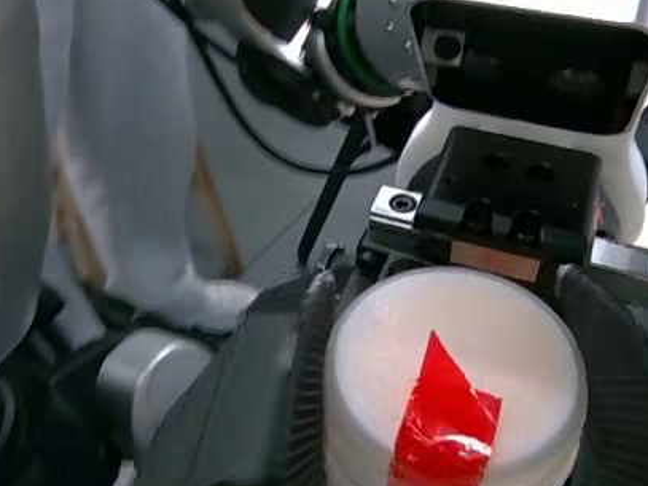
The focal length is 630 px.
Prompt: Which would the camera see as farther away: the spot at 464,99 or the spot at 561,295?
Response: spot at 464,99

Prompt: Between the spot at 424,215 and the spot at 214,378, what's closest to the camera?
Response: spot at 214,378

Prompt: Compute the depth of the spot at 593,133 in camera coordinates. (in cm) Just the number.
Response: 12.9

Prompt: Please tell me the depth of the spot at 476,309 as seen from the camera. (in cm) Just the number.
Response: 9.2

